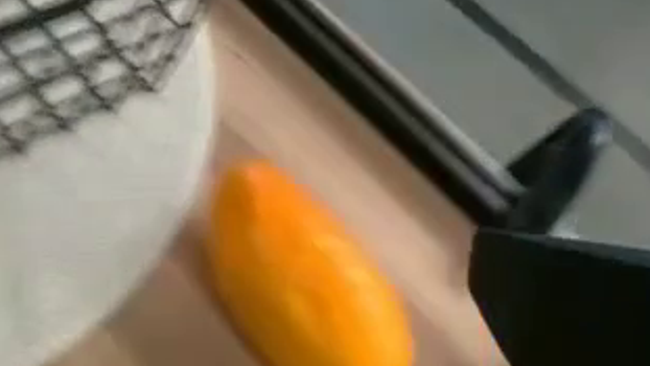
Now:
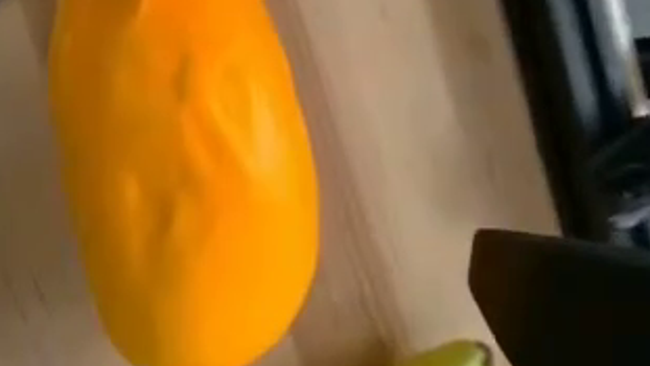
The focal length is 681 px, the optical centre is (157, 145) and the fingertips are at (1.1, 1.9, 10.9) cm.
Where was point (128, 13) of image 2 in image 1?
[251, 218]
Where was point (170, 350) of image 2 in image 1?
out of view
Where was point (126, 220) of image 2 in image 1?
[300, 318]
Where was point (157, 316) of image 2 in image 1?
[336, 361]
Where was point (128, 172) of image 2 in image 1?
[291, 291]
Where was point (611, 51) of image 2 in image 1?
[490, 170]
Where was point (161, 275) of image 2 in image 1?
[331, 338]
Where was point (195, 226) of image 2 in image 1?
[337, 304]
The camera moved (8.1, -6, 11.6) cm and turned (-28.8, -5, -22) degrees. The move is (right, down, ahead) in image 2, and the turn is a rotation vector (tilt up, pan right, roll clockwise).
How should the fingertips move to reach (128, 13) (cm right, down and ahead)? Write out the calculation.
Same point in image 1: (251, 218)
Lens distortion: small
With the camera's turn undone = (251, 218) rotated by (28.8, 5, 22) degrees = (352, -86)
Disparity in x = 352 - 128 = 224 px
Pixels from centre = 352 - 157 = 195 px
Depth = (focal length × move right - pixels from centre × move ahead) / disparity = (681 × 8.1 - 195 × 11.6) / 224 = (5516.1 - 2262) / 224 = 3254.1 / 224 = 14.5 cm
Right of the camera = (x - centre x) × depth / focal length = (128 - 157) × 14.5 / 681 = -0.6 cm
Down from the camera = (y - centre y) × depth / focal length = (13 - 145) × 14.5 / 681 = -2.8 cm
Offset = (right, down, depth) - fingertips = (-0.6, -2.8, 14.5) - (1.1, 1.9, 10.9) = (-1.7, -4.7, 3.6) cm
Between the fingers? no
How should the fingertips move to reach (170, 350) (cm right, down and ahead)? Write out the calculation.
Same point in image 1: out of view, so can't triangulate
Depth by eye ≈ 15.2 cm
Right of the camera = (x - centre x) × depth / focal length = (170 - 157) × 15.2 / 681 = 0.3 cm
Down from the camera = (y - centre y) × depth / focal length = (350 - 145) × 15.2 / 681 = 4.6 cm
Offset = (right, down, depth) - fingertips = (0.3, 4.6, 15.2) - (1.1, 1.9, 10.9) = (-0.8, 2.7, 4.3) cm
Between the fingers? no
